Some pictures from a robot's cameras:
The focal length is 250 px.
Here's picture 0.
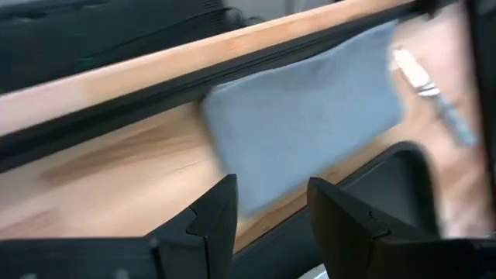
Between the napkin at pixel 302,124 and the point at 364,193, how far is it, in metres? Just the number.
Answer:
0.133
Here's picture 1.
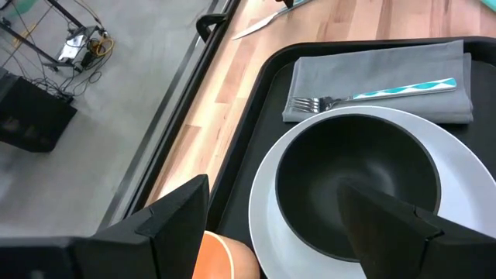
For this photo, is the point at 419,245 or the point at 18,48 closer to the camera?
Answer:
point at 419,245
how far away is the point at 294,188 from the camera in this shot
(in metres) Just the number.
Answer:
0.294
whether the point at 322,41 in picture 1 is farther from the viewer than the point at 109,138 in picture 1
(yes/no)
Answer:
No
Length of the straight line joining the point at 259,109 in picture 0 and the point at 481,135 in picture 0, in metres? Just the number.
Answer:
0.451
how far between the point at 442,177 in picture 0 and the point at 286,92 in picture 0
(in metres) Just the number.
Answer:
0.326
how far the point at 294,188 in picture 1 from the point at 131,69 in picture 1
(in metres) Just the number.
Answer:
2.444
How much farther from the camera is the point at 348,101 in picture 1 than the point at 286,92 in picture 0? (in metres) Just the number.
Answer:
0.143
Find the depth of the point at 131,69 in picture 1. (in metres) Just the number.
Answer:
2.319
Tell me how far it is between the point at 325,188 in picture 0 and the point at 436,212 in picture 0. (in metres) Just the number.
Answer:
0.361
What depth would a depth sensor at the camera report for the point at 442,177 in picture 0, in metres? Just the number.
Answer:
0.385
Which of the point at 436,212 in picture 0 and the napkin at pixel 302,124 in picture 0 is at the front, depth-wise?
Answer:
napkin at pixel 302,124 in picture 0
